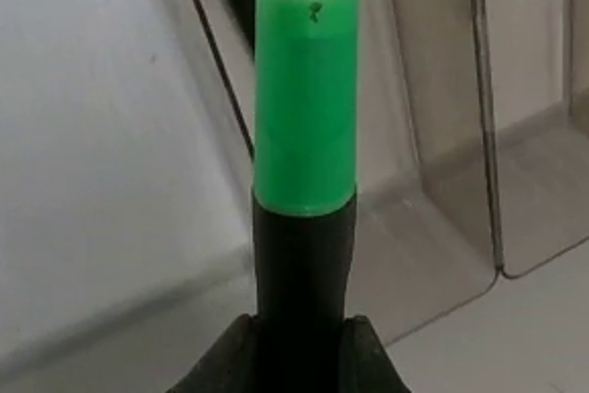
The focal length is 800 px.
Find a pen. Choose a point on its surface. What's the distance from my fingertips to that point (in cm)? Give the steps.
Where the fingertips would meet: pixel (300, 331), depth ~ 14.9 cm
Pen: pixel (306, 21), depth ~ 10.8 cm
Forward = object depth - fingertip depth = 10.8 - 14.9 = -4.1 cm
Right of the fingertips ~ 0.2 cm
Down from the fingertips ~ -4.7 cm
Straight-line distance = sqrt(forward**2 + right**2 + down**2) = sqrt((-4.1)**2 + 0.2**2 + (-4.7)**2) = 6.2 cm
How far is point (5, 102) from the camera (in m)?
0.249
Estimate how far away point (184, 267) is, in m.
0.325
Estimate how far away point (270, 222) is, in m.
0.123
